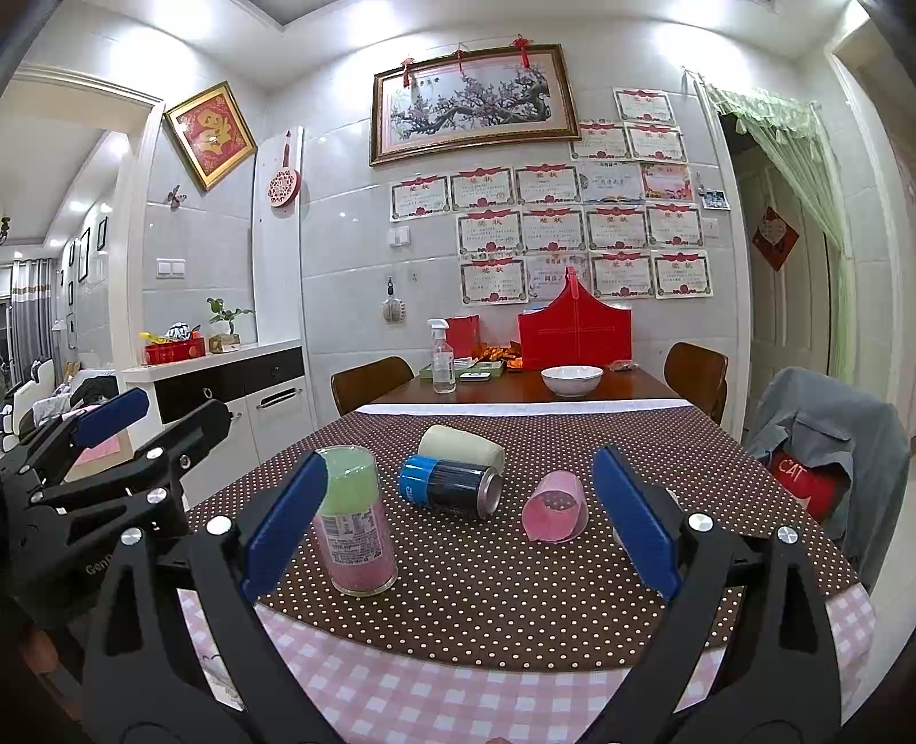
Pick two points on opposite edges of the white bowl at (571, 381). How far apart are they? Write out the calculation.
Physical size ≈ 14.5 cm
Edges: (544, 383), (600, 380)
Size in the image = √((600 - 544)² + (383 - 380)²) = 56 px
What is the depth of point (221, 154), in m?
1.37
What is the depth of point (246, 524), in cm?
7.1
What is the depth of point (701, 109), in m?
1.07
